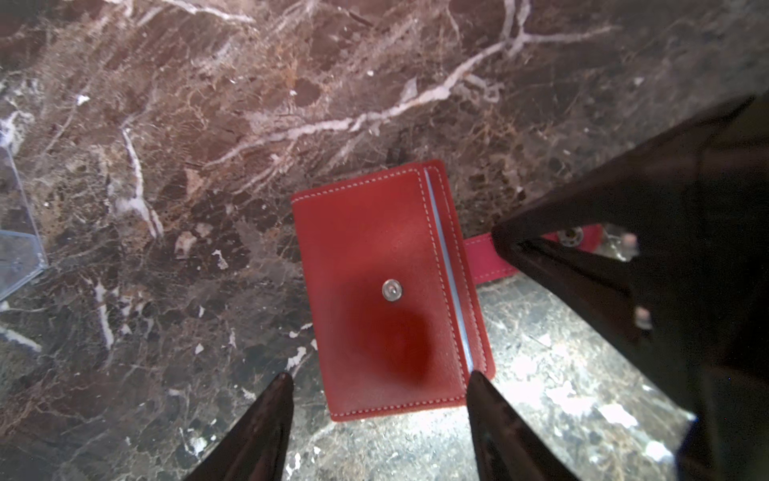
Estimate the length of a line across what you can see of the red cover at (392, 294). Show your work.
True span ≈ 7.7 cm
Opposite edges: (312, 314), (469, 276)
Span in pixels = sqrt((469 - 312)^2 + (314 - 276)^2) = 162 px
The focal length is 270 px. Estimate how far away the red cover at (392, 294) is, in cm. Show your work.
Depth = focal length * true span / span in pixels = 270 * 7.7 / 162 = 12.8 cm
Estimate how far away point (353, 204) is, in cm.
12.9
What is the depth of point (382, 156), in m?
0.148
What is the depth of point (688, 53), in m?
0.127
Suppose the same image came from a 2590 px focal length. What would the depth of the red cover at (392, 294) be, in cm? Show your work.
Depth = focal length * true span / span in pixels = 2590 * 7.7 / 162 = 123.1 cm
